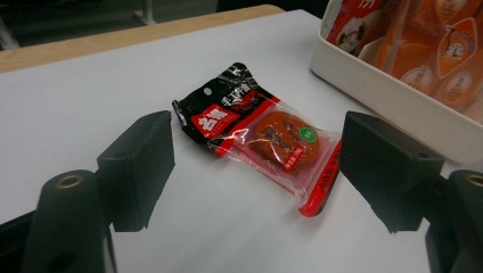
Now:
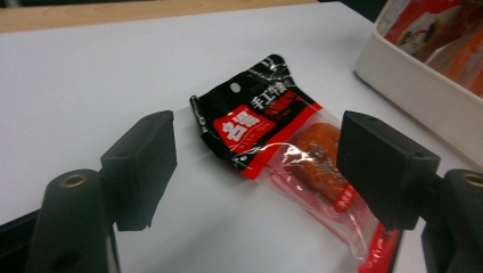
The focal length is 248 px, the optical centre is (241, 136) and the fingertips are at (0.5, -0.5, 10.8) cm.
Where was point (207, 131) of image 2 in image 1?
[187, 124]
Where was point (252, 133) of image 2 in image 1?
[221, 123]
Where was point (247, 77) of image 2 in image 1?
[217, 83]
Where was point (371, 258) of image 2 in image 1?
[310, 202]
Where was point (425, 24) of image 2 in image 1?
[355, 26]
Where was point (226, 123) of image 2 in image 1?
[202, 118]
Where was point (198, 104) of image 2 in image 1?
[179, 106]
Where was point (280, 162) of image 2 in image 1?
[242, 141]
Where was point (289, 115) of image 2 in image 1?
[251, 108]
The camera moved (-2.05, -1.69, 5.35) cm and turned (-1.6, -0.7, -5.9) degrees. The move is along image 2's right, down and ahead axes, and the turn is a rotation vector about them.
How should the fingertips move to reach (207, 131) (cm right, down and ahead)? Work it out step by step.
Same point in image 1: (187, 124)
Lens distortion: small
With the camera's turn undone = (187, 124) rotated by (1.6, 0.7, 5.9) degrees = (192, 112)
Disparity in y = 112 - 131 = -19 px
Pixels from centre = 112 - 136 = -24 px
Depth = (focal length * move down - pixels from centre * move ahead) / disparity = (248 * (-1.69) - (-24) * 5.35) / (-19) = (-419.12 - (-128.4)) / (-19) = -290.72 / (-19) = 15.3 cm
Right of the camera = (x - centre x) * depth / focal length = (207 - 241) * 15.3 / 248 = -2.1 cm
Down from the camera = (y - centre y) * depth / focal length = (131 - 136) * 15.3 / 248 = -0.3 cm
Offset = (right, down, depth) - fingertips = (-2.1, -0.3, 15.3) - (0.5, -0.5, 10.8) = (-2.6, 0.2, 4.5) cm
Between the fingers? no
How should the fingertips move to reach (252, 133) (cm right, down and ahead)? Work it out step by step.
Same point in image 1: (221, 123)
Lens distortion: small
With the camera's turn undone = (221, 123) rotated by (1.6, 0.7, 5.9) degrees = (226, 114)
Disparity in x = 226 - 252 = -26 px
Pixels from centre = 226 - 241 = -15 px
Depth = (focal length * move right - pixels from centre * move ahead) / disparity = (248 * (-2.05) - (-15) * 5.35) / (-26) = (-508.4 - (-80.25)) / (-26) = -428.15 / (-26) = 16.5 cm
Right of the camera = (x - centre x) * depth / focal length = (252 - 241) * 16.5 / 248 = 0.7 cm
Down from the camera = (y - centre y) * depth / focal length = (133 - 136) * 16.5 / 248 = -0.2 cm
Offset = (right, down, depth) - fingertips = (0.7, -0.2, 16.5) - (0.5, -0.5, 10.8) = (0.2, 0.3, 5.7) cm
Between the fingers? no
